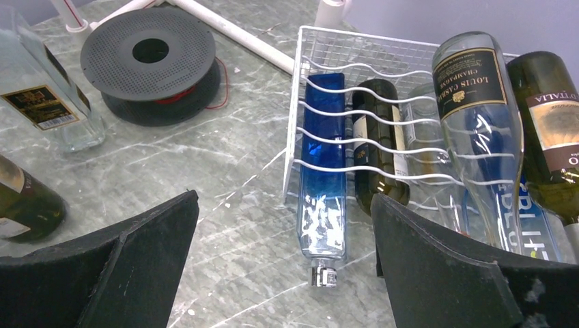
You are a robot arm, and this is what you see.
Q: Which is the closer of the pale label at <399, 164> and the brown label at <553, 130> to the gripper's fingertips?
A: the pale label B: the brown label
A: A
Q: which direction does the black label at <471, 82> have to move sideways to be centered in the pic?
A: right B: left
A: B
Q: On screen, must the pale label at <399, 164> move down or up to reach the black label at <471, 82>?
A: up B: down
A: A
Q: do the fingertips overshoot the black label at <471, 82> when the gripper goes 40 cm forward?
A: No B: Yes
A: B
